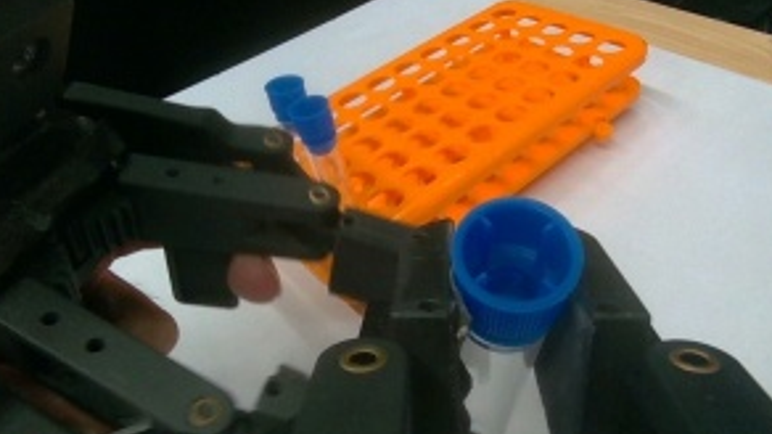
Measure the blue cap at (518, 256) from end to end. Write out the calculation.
Actual span ≈ 2.2 cm
Endpoints: (518, 199), (518, 345)
Span in pixels = 345 - 199 = 146 px
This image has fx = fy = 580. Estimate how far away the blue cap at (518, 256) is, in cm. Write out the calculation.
Distance from the camera = focal length * actual span / span in pixels = 580 * 2.2 / 146 = 8.7 cm
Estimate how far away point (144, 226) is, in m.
0.138
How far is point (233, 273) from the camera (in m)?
0.169
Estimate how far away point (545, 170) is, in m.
0.332
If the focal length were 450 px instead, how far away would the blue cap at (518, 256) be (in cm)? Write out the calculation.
Distance from the camera = focal length * actual span / span in pixels = 450 * 2.2 / 146 = 6.8 cm
